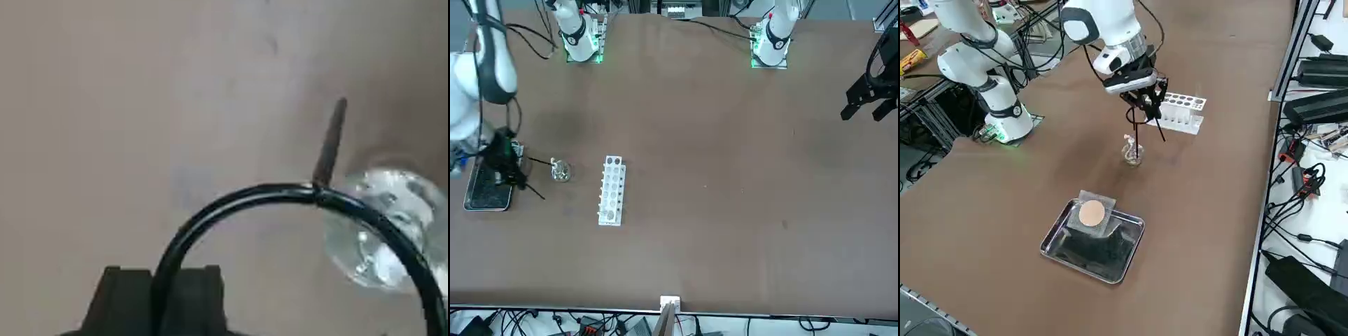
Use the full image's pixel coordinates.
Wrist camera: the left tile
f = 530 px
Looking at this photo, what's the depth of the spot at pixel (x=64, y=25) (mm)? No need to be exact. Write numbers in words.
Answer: three hundred eighty-nine millimetres
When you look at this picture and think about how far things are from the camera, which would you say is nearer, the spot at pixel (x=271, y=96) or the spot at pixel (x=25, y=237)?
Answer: the spot at pixel (x=271, y=96)
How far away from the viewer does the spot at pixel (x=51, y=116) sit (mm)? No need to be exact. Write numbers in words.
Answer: four hundred seven millimetres
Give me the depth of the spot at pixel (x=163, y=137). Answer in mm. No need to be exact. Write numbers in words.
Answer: three hundred ninety-two millimetres
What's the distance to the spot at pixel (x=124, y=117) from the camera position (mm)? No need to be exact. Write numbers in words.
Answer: three hundred ninety-five millimetres
